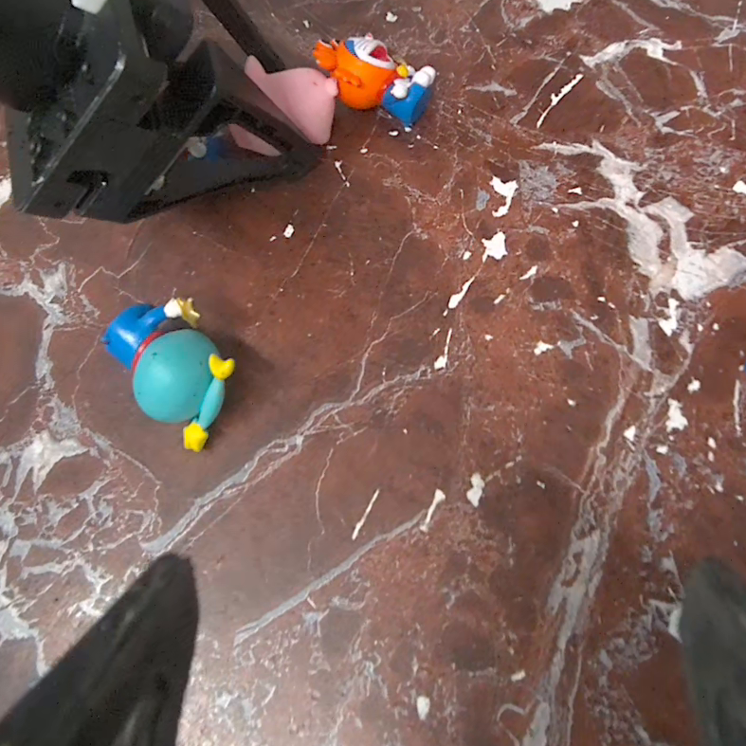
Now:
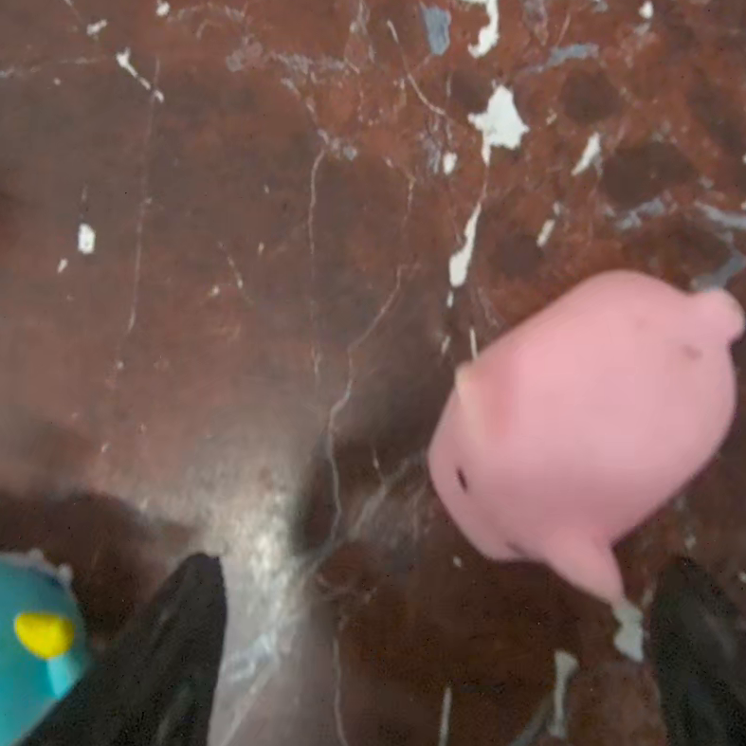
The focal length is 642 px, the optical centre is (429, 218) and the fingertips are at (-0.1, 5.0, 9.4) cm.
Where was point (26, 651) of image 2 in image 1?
[209, 371]
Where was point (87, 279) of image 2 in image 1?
[282, 248]
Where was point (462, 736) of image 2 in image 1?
[375, 515]
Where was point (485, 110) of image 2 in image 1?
[490, 239]
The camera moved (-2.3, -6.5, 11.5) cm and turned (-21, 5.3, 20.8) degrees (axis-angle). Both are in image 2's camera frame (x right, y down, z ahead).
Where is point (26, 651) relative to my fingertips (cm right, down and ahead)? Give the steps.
Same point in image 1: (209, 371)
Lens distortion: small
With the camera's turn undone = (209, 371) rotated by (21, -5.3, -20.8) degrees = (179, 217)
Parallax in y = 217 - 651 = -434 px
Pixels from centre = 217 - 218 = -1 px
Depth = (focal length * move down - pixels from centre * move ahead) / parallax = (642 * (-6.5) - (-1) * 11.5) / (-434) = (-4173 - (-11.5)) / (-434) = -4161.5 / (-434) = 9.6 cm
Right of the camera ~ -6.0 cm
Down from the camera ~ 6.1 cm
Offset = (right, down, depth) - fingertips = (-6.0, 6.1, 9.6) - (-0.1, 5.0, 9.4) = (-5.9, 1.1, 0.2) cm
Between the fingers? no
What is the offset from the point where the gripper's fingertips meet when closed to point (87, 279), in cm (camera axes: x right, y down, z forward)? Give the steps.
Same point in image 1: (282, 248)
Lens distortion: small
With the camera's turn undone = (282, 248) rotated by (21, -5.3, -20.8) degrees = (190, 75)
Parallax in y = 75 - 279 = -204 px
Pixels from centre = 75 - 218 = -143 px
Depth = (focal length * move down - pixels from centre * move ahead) / parallax = (642 * (-6.5) - (-143) * 11.5) / (-204) = (-4173 - (-1644.5)) / (-204) = -2528.5 / (-204) = 12.4 cm
Right of the camera = (x - centre x) * depth / focal length = (87 - 429) * 12.4 / 642 = -6.6 cm
Down from the camera = (y - centre y) * depth / focal length = (279 - 218) * 12.4 / 642 = 1.2 cm
Offset = (right, down, depth) - fingertips = (-6.6, 1.2, 12.4) - (-0.1, 5.0, 9.4) = (-6.5, -3.8, 3.0) cm
Between the fingers? no
